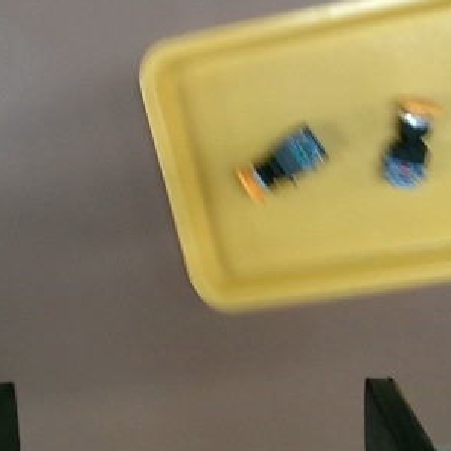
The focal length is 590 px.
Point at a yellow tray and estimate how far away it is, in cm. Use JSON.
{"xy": [224, 90], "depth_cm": 55.5}
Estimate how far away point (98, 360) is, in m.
0.661
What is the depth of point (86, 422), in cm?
68.9
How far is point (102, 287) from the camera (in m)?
0.634
